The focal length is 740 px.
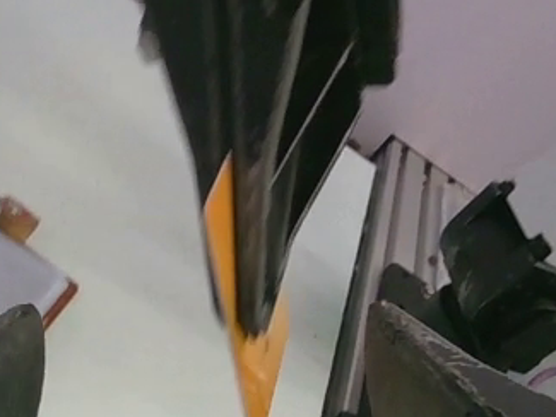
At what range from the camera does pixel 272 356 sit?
19.8cm

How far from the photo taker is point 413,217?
0.68 meters

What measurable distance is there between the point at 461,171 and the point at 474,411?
2.343 ft

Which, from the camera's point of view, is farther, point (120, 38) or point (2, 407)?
point (120, 38)

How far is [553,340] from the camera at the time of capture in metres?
0.43

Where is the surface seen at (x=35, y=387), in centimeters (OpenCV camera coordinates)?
(-4.6, 3.4, 13.4)

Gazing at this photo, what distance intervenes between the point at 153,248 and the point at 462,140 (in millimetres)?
409

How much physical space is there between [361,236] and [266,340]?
0.45 metres

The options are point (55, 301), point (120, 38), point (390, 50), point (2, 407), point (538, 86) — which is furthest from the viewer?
point (538, 86)

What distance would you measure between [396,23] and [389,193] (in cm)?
49.1

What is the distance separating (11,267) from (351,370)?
23.9 centimetres

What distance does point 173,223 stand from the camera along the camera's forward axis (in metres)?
0.49

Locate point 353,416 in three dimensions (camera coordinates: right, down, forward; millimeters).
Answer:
(46, 130, 461)

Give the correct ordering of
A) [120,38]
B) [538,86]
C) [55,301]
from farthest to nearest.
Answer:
[538,86] → [120,38] → [55,301]

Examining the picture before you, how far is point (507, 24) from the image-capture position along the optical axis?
690 mm

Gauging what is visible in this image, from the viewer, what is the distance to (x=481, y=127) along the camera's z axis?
749mm

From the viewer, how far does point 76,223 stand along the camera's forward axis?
44.1cm

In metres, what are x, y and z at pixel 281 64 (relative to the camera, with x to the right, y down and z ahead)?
(0.000, -0.032, 0.166)

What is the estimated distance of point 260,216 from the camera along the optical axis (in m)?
0.17

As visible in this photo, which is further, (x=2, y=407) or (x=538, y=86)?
(x=538, y=86)

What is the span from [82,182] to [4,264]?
0.12 metres

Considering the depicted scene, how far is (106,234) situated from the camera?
1.473 ft
